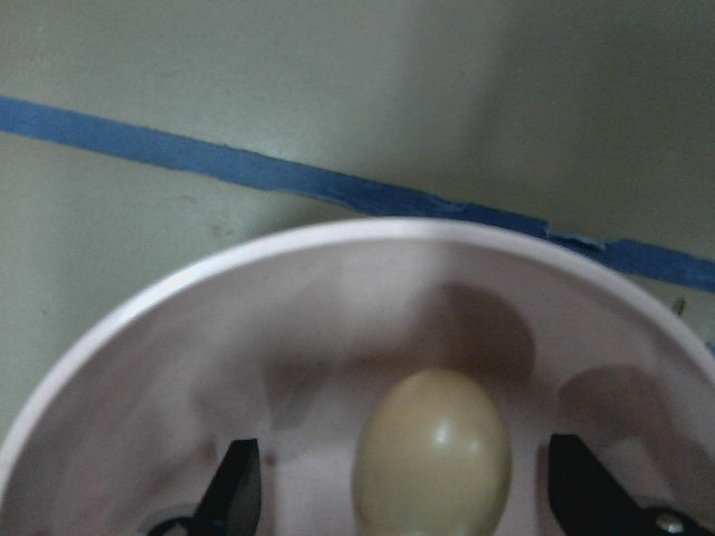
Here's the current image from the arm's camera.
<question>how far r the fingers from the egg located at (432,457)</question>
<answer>approximately 32 millimeters</answer>
